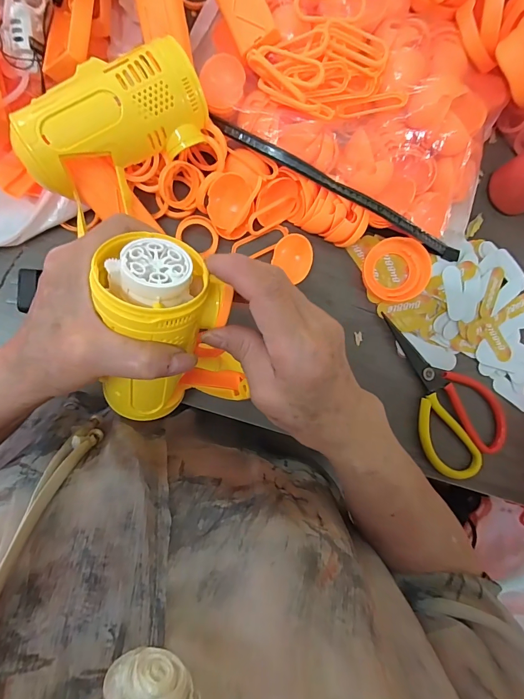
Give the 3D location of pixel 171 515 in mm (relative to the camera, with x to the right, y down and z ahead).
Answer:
(-48, 87, 189)

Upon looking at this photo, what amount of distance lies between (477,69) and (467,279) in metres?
0.189

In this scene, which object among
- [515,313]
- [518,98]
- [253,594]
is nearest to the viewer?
[253,594]

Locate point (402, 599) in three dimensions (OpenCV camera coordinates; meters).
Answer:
(0.086, 0.153, 0.220)

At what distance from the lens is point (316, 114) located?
27.8 cm

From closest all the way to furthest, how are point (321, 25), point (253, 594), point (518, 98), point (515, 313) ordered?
point (253, 594)
point (321, 25)
point (518, 98)
point (515, 313)

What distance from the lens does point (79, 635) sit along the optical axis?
0.132m

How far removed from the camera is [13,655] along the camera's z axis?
4.79 inches

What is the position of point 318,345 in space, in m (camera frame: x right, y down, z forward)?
(0.027, -0.002, 0.170)

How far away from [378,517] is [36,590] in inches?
7.84

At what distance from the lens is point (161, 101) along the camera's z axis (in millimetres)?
243

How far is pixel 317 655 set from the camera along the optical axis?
6.16 inches

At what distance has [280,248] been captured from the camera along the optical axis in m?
0.315

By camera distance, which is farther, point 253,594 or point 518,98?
point 518,98

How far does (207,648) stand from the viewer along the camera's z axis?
0.144 m

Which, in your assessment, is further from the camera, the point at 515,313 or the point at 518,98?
the point at 515,313

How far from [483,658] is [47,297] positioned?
30.9cm

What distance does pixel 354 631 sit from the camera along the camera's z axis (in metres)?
0.172

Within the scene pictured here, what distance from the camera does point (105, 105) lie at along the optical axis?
0.235 m

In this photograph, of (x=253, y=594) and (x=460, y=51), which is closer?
(x=253, y=594)

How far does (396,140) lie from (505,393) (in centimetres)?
26.4

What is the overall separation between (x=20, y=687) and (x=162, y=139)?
0.298m

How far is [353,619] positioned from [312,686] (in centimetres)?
4.0
